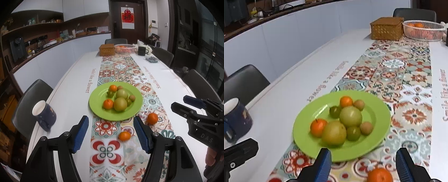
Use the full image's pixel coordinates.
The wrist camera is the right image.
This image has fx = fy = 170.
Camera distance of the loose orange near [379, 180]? 0.209 meters
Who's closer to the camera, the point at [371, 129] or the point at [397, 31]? the point at [371, 129]
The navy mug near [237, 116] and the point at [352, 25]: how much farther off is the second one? 1.591 meters
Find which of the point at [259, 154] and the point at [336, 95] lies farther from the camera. the point at [336, 95]
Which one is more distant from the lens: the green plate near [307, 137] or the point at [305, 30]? the point at [305, 30]
